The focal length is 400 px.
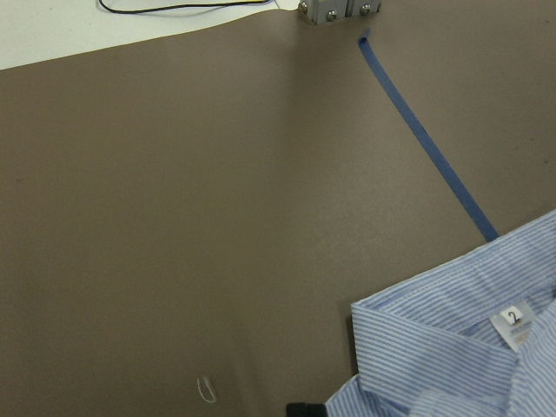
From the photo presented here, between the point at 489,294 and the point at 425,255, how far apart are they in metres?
0.040

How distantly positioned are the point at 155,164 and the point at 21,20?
0.412m

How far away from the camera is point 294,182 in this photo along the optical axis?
0.898ft

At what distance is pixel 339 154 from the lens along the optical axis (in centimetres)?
28.7

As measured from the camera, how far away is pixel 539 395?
0.638 ft

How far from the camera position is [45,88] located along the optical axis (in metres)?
0.313

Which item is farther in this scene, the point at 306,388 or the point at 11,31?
the point at 11,31

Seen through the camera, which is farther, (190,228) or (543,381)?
(190,228)

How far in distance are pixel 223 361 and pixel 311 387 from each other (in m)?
0.048

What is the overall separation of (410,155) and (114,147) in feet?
0.690

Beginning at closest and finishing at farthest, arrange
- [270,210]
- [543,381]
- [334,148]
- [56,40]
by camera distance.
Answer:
[543,381] < [270,210] < [334,148] < [56,40]

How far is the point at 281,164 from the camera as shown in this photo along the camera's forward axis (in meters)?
0.281

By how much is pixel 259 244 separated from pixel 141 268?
0.071m

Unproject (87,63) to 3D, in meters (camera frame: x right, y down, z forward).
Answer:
(-0.155, -0.120, 0.328)

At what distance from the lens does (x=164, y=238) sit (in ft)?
0.821

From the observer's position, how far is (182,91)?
315 millimetres

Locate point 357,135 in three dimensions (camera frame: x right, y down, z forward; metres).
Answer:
(0.058, -0.055, 0.296)

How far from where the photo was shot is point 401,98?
0.317 m

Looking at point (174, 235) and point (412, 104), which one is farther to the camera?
point (412, 104)

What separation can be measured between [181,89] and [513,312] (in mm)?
272

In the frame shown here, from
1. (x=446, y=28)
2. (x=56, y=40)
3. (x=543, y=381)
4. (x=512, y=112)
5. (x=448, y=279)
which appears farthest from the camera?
(x=56, y=40)

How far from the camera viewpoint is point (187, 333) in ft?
0.726

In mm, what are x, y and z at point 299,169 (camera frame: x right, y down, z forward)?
(14, -28, 279)
